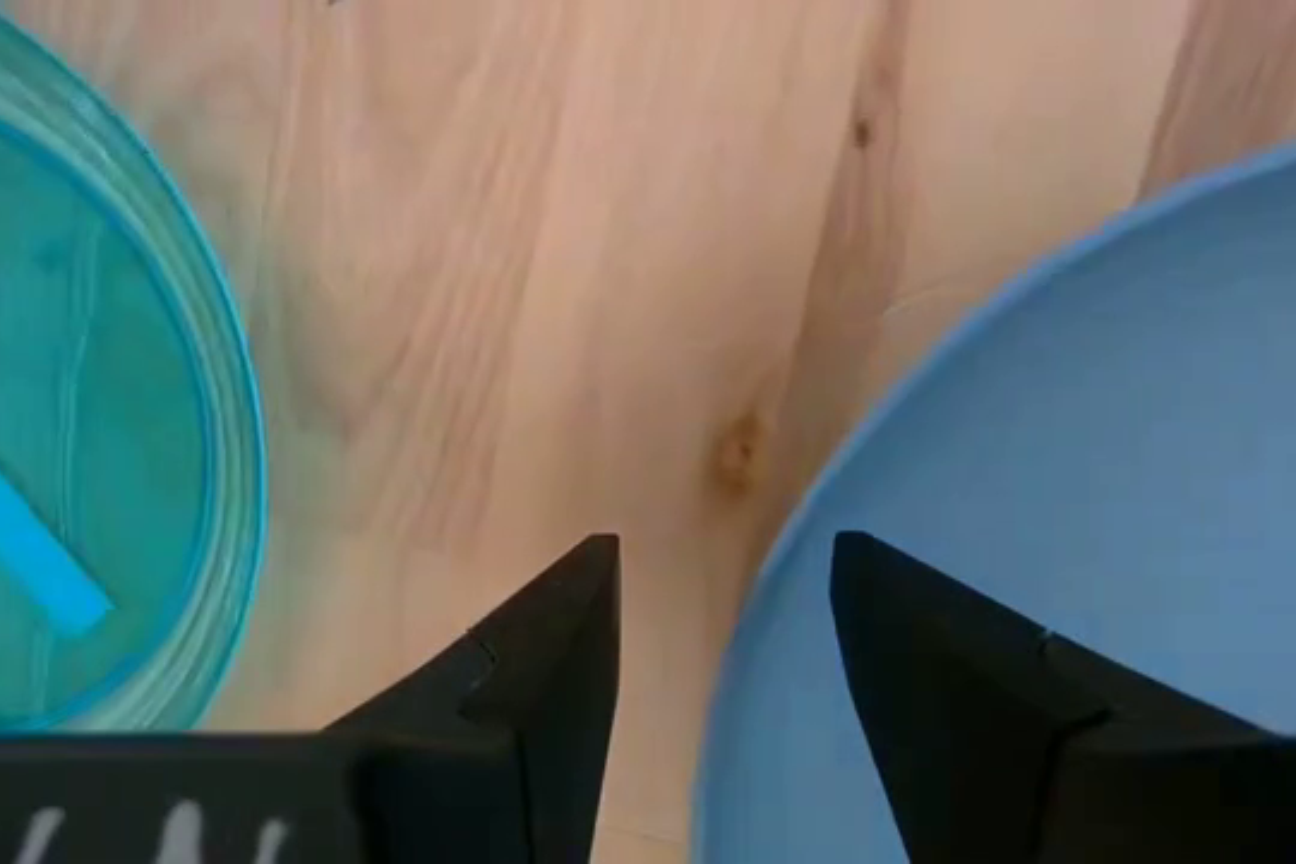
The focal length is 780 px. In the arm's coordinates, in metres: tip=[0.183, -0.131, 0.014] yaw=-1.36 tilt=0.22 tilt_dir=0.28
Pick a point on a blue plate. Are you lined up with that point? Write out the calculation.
Blue plate: pixel (1136, 454)
Going straight down, the gripper lands at: (713, 540)
Gap right in the image ≈ 0.066 m
Gap up in the image ≈ 0.015 m
Image right, in the arm's axes = (cos(yaw), sin(yaw)) = (cos(-1.36), sin(-1.36)) = (0.209, -0.978)
Image up, in the arm's axes = (-sin(yaw), cos(yaw)) = (0.978, 0.209)
Move = gap right × image right + gap up × image up = 0.066 × (0.209, -0.978) + 0.015 × (0.978, 0.209) = (0.028, -0.061) m
Target = tip + move = (0.183, -0.131) + (0.028, -0.061) = (0.211, -0.192) m
Length of the move = √(0.028² + (-0.061)²) = 0.067 m
Lined up (within 0.02 m)? 0.067 ≥ 0.02, so no
